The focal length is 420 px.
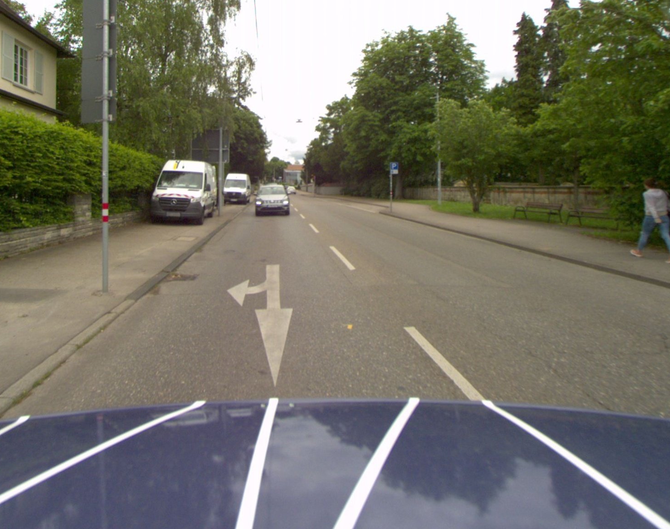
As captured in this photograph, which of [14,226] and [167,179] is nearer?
[14,226]

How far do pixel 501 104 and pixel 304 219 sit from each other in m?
46.9

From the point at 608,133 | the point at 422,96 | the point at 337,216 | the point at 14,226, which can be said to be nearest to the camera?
the point at 14,226

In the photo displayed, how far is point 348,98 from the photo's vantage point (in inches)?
2554

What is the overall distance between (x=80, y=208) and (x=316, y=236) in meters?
7.69

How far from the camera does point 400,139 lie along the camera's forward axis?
129 ft

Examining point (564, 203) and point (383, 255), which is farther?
point (564, 203)

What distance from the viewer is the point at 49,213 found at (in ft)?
29.7

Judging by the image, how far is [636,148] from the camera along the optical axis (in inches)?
400

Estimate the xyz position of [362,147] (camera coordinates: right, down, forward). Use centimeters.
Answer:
(257, -1159, 4058)

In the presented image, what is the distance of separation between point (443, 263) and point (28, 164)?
30.8ft

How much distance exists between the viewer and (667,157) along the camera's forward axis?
8904 mm

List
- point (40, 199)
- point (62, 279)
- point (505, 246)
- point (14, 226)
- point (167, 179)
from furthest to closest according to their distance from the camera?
point (167, 179) → point (505, 246) → point (40, 199) → point (14, 226) → point (62, 279)

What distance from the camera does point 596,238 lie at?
1589cm

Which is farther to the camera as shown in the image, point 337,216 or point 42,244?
point 337,216

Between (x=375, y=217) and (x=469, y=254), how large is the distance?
1484cm

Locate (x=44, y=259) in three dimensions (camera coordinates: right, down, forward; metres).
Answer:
(-6.25, -0.07, 8.21)

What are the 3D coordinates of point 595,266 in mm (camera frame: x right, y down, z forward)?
(5893, -64, 10766)

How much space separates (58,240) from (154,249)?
89.1 inches

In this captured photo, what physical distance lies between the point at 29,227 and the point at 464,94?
3764 centimetres

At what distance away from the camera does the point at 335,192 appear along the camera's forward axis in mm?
69267

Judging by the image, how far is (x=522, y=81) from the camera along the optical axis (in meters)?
40.8

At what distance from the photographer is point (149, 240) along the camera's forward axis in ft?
38.0
